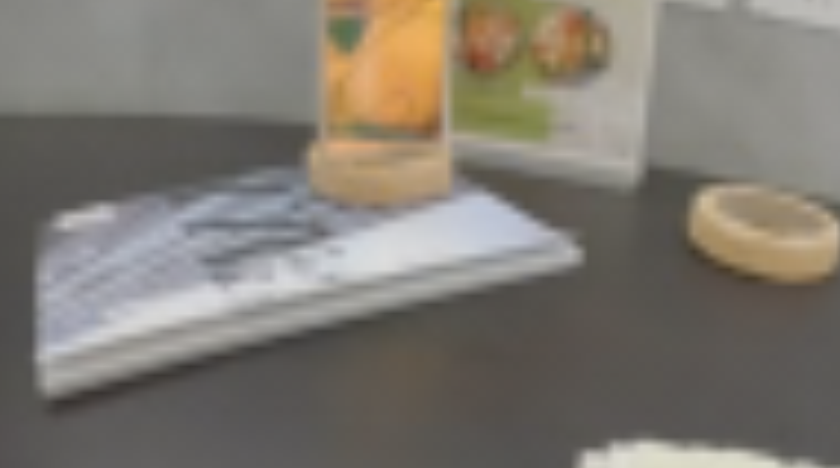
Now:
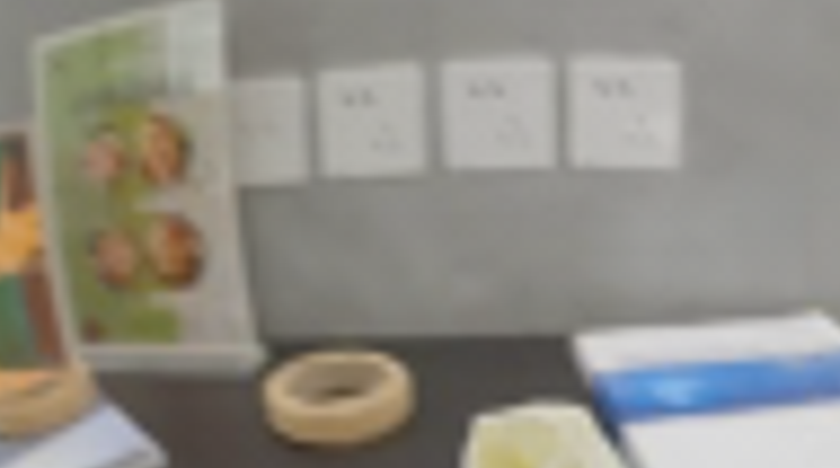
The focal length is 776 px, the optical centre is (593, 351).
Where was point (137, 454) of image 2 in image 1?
[545, 245]
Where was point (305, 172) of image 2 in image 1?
[726, 0]
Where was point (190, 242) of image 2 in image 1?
[591, 40]
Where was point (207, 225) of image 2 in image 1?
[617, 26]
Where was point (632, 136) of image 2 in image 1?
out of view
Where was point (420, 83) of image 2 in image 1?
out of view
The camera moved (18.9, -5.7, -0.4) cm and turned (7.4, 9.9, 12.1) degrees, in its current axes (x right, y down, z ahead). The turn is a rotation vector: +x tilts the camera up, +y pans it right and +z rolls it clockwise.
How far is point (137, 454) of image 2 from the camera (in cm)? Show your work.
In image 1: (545, 245)
Lens distortion: too large to triangulate
Depth ≈ 44.0 cm
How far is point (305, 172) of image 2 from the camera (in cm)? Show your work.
In image 1: (726, 0)
Lens distortion: too large to triangulate
Depth ≈ 59.6 cm
